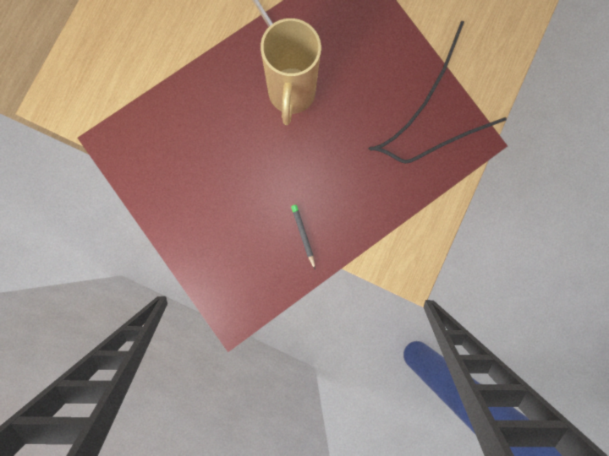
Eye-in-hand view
Measured from the camera, the hex key @ (262,13) is 20.1 inches away.
Comparing the spot at pixel (5,259) and the pen @ (303,234), the smaller distance from the camera belongs to the pen @ (303,234).
Seen from the camera, the spot at pixel (211,19) lies at a depth of 20.3 inches.
The spot at pixel (173,77) appears at a camera distance of 20.0 inches.
